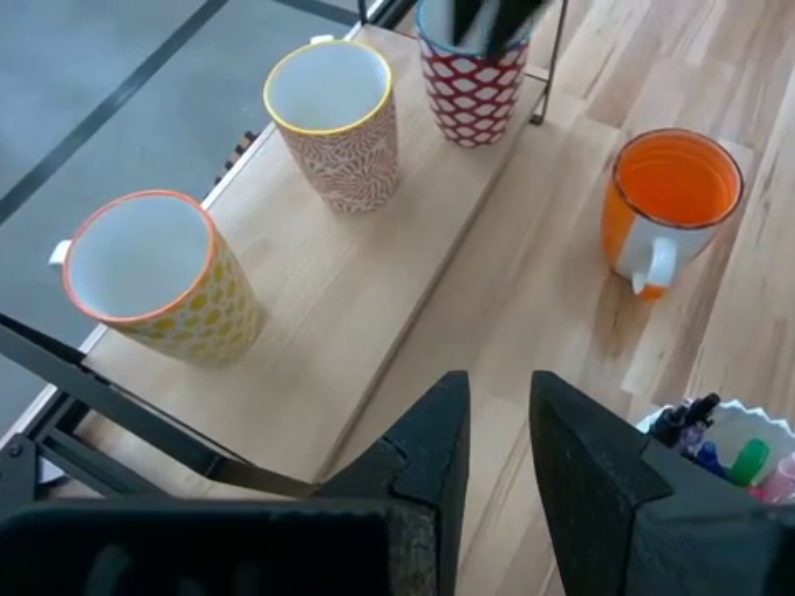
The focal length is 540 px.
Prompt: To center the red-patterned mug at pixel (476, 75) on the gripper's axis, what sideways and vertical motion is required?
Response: right 0.2 centimetres, up 7.7 centimetres

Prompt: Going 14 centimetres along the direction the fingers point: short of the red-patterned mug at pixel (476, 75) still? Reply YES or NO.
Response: YES

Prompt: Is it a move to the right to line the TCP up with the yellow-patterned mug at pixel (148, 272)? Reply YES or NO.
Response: NO

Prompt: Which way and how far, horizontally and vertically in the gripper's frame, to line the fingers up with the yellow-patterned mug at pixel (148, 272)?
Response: left 19.7 centimetres, down 3.7 centimetres

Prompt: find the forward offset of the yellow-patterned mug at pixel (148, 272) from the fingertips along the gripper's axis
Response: 21.0 centimetres

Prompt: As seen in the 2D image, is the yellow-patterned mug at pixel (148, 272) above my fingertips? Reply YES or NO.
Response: YES

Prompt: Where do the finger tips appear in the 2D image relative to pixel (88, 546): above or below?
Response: above

